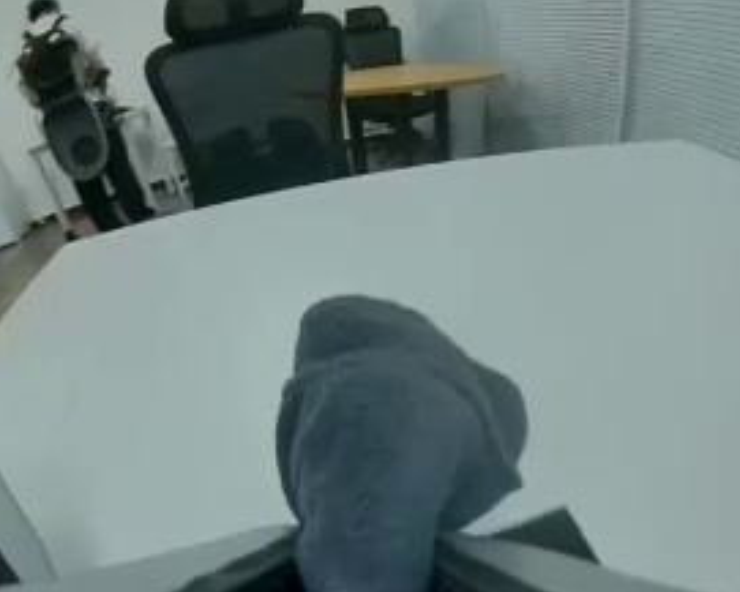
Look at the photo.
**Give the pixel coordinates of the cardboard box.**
cardboard box not visible

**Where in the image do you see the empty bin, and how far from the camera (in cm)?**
empty bin not visible

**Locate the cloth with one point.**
(x=386, y=456)

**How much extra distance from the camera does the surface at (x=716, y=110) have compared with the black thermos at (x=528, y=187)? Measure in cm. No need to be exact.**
no black thermos visible

